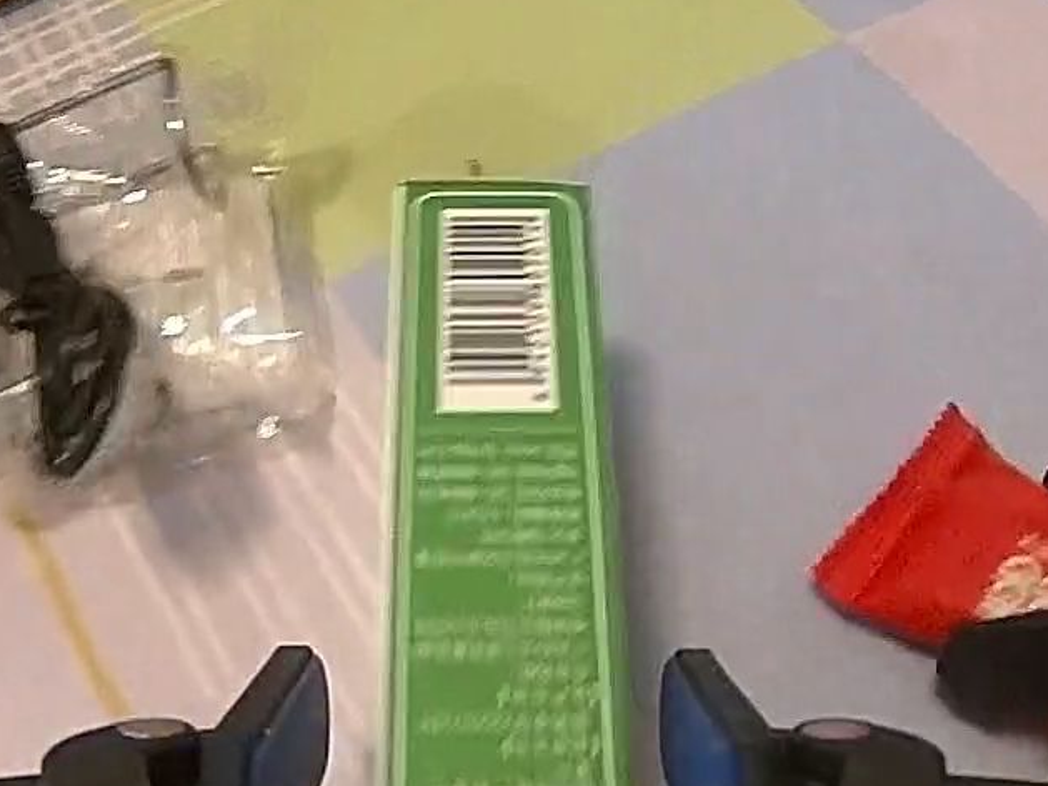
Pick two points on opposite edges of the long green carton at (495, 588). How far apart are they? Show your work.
Real span ~ 2.8 cm
Edge pixels: (389, 588), (623, 588)
Span in pixels = 623 - 389 = 234 px
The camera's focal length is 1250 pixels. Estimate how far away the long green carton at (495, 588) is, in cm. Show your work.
Distance = focal length * real span / span in pixels = 1250 * 2.8 / 234 = 15.0 cm
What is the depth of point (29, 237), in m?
0.205
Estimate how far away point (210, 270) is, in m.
0.248
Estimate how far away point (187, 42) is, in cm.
29.6
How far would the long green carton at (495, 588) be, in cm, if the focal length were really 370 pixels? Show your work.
Distance = focal length * real span / span in pixels = 370 * 2.8 / 234 = 4.4 cm
